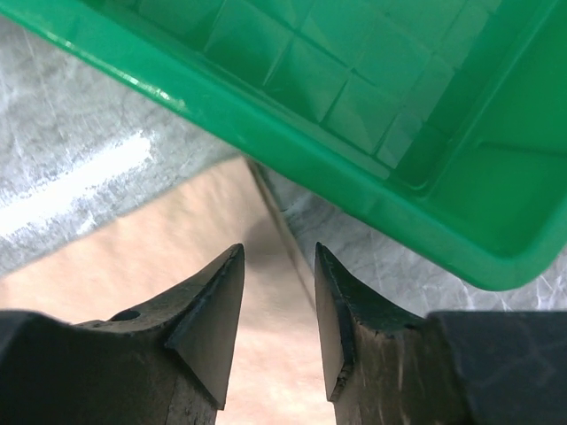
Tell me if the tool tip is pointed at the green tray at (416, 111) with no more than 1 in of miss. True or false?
False

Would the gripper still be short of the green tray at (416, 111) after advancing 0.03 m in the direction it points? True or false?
True

